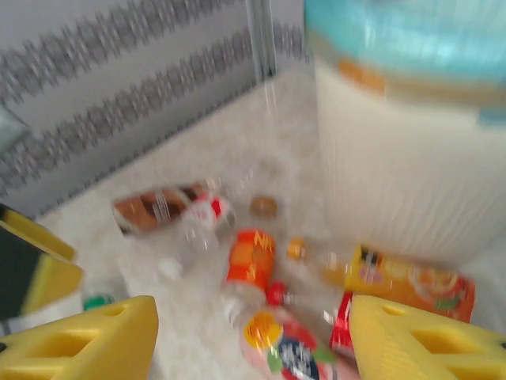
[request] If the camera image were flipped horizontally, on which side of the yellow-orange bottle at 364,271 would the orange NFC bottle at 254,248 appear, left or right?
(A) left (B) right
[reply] B
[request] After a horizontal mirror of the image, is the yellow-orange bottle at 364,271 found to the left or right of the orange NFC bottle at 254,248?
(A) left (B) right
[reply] A
